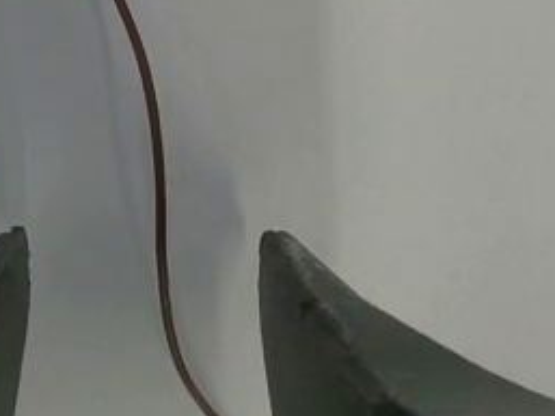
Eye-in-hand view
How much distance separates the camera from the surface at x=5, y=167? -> Close to 149 millimeters.
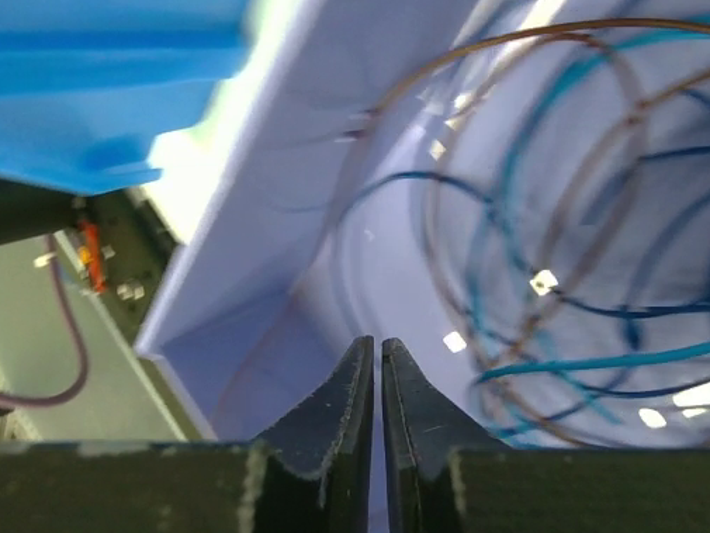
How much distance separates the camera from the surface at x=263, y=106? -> Close to 126 millimeters.
